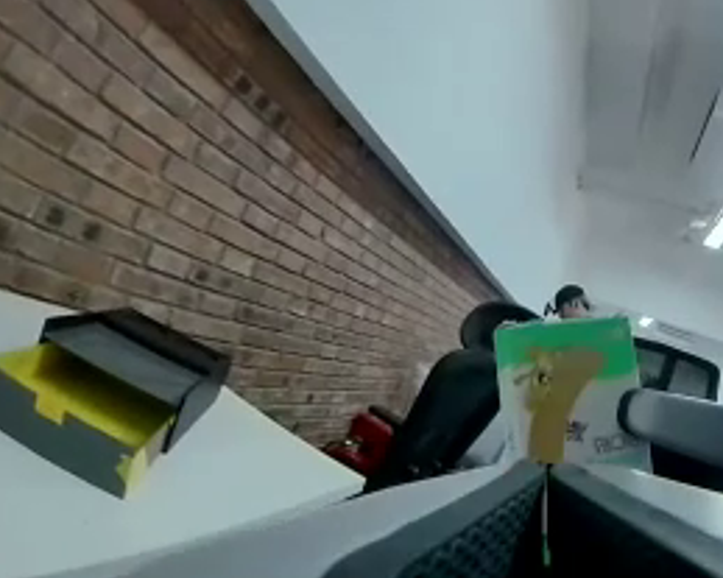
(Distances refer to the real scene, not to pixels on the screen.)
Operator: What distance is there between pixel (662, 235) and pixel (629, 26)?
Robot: 3.02 m.
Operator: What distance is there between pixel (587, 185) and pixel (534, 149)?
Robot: 2.16 m.
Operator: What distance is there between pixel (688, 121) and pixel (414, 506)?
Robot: 3.58 m.
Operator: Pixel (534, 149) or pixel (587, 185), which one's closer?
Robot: Pixel (534, 149).
